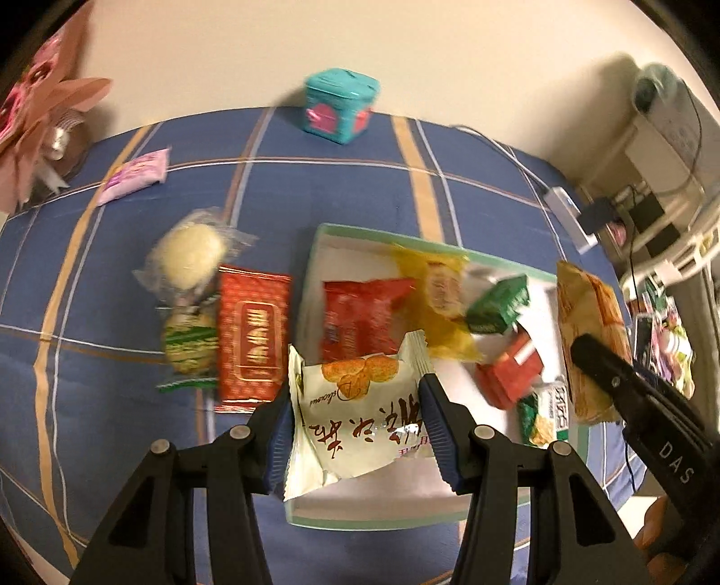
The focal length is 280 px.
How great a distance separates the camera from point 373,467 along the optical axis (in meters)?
0.104

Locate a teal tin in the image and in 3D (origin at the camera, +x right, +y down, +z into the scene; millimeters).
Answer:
(340, 106), at (-22, -241, 265)

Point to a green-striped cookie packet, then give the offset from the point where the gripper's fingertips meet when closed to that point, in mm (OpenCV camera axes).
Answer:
(189,344), offset (-127, -8, 48)

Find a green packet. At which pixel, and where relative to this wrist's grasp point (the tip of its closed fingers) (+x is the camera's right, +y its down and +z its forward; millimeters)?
(497,306), offset (114, -36, 75)

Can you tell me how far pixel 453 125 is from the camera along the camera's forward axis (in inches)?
15.70

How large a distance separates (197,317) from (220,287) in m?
0.030

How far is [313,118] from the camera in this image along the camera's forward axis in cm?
29.4

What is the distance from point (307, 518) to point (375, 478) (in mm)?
61

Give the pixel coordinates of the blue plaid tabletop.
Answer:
[113, 338]

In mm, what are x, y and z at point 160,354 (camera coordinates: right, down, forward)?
(-167, 38, 188)

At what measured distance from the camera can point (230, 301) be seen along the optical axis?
7.61 inches

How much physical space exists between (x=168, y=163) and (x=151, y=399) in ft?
0.957

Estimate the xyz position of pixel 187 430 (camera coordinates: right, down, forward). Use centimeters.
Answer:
(-13.4, 9.6, 17.1)

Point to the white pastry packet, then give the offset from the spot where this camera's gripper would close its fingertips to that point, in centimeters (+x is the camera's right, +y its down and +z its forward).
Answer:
(360,414), offset (0.1, 0.7, -2.6)

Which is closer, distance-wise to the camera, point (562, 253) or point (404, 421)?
point (404, 421)

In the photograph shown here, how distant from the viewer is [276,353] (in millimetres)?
199

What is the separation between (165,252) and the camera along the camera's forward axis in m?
0.181

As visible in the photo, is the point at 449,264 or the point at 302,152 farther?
the point at 302,152

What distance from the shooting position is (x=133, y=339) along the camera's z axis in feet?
0.609

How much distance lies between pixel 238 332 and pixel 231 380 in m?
0.036

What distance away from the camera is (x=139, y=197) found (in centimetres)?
23.6

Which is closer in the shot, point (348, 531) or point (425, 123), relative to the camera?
point (348, 531)

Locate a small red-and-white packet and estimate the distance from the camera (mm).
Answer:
(513,374), 208 mm
